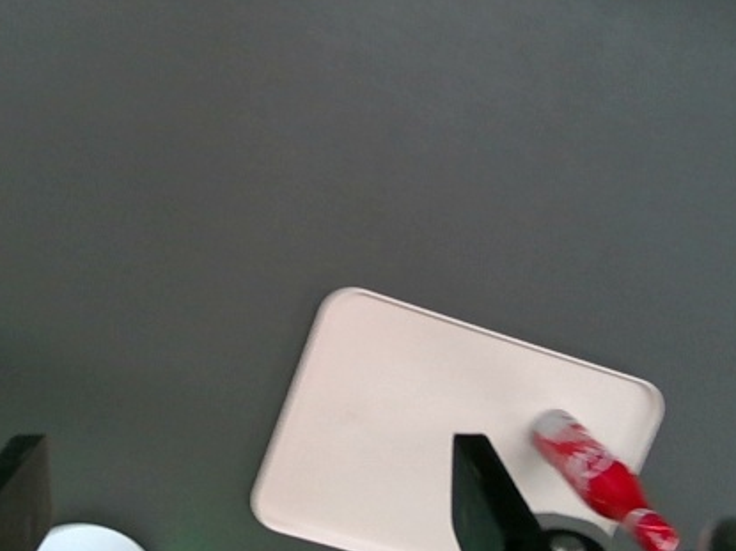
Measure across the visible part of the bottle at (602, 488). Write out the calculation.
True size ≈ 4.7 cm
Endpoints: (587, 503), (625, 466)
Size in pixels = sqrt((625 - 587)^2 + (503 - 466)^2) = 53 px
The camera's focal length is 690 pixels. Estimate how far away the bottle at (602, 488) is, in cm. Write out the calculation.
Depth = focal length * true size / size in pixels = 690 * 4.7 / 53 = 61.2 cm
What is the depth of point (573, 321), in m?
0.695
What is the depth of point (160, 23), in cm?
61.9
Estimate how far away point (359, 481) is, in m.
0.693
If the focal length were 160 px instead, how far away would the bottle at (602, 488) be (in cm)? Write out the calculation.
Depth = focal length * true size / size in pixels = 160 * 4.7 / 53 = 14.2 cm
